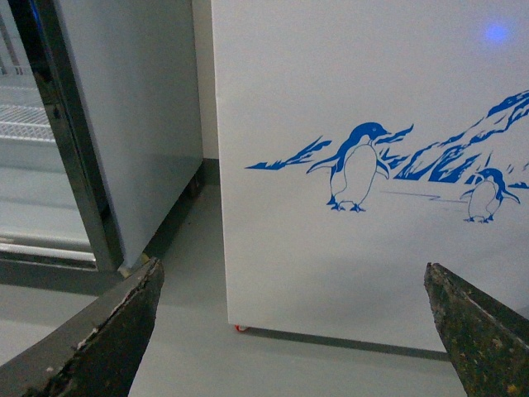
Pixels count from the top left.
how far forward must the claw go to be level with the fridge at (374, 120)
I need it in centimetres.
29.4 centimetres
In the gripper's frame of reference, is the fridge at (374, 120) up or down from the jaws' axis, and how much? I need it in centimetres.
Down: 3.6 centimetres
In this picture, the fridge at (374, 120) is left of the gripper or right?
Right
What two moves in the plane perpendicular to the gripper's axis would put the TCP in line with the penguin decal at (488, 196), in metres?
Right: 0.266 metres; down: 0.124 metres
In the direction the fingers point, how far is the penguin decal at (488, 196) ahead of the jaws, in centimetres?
27.4 centimetres
